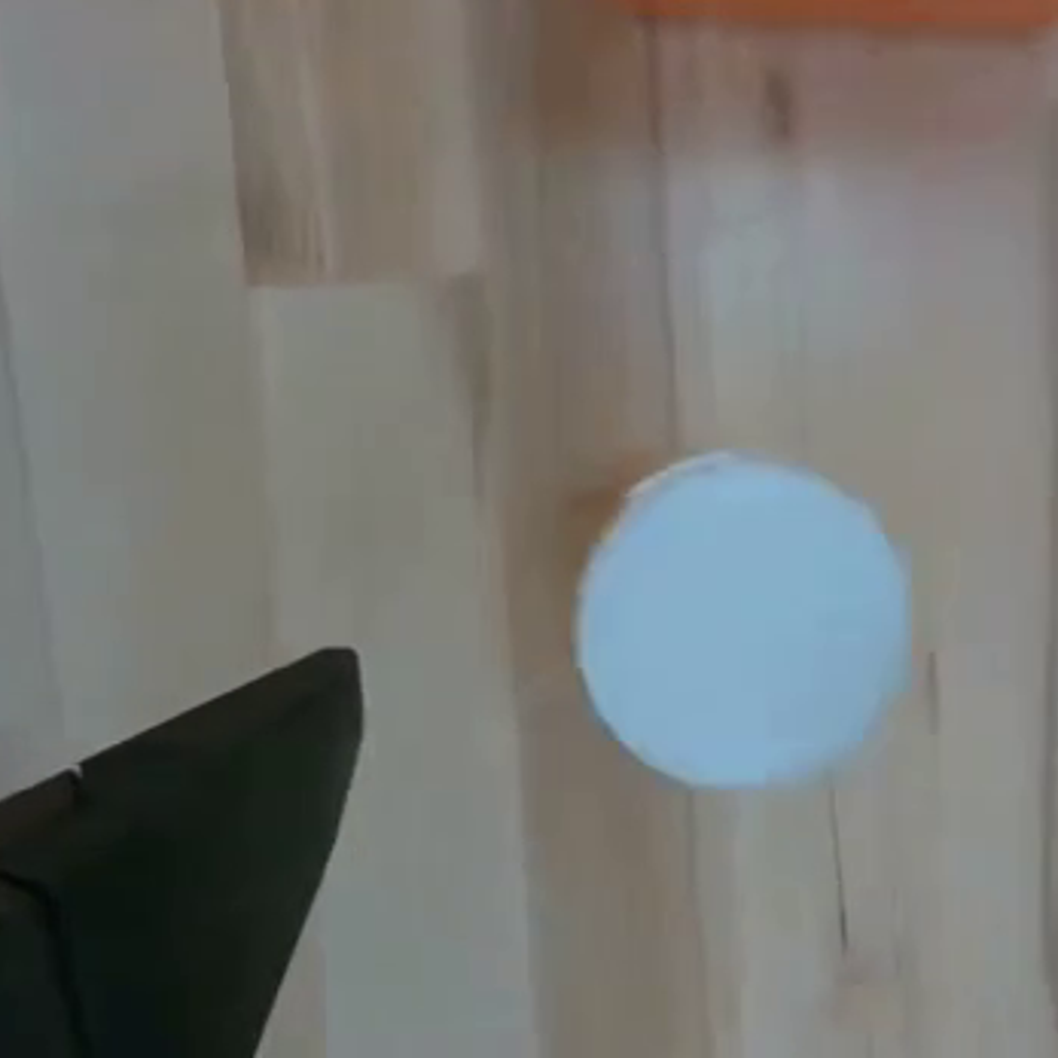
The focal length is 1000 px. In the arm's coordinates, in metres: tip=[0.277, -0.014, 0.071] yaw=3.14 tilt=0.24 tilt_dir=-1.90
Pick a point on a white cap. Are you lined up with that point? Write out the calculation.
White cap: pixel (745, 589)
Going straight down, the gripper lands at: (686, 636)
Offset right in the image ≈ 0.008 m
Offset up in the image ≈ 0.006 m
Image right, in the arm's axes = (cos(yaw), sin(yaw)) = (cos(3.14), sin(3.14)) = (-1.000, 0.002)
Image up, in the arm's axes = (-sin(yaw), cos(yaw)) = (-0.002, -1.000)
Move = offset right × image right + offset up × image up = 0.008 × (-1.000, 0.002) + 0.006 × (-0.002, -1.000) = (-0.008, -0.006) m
New position = tip + move = (0.277, -0.014) + (-0.008, -0.006) = (0.269, -0.020) m
Distance to move = √((-0.008)² + (-0.006)²) = 0.010 m
Lined up (within 0.02 m)? 0.010 < 0.02, so yes
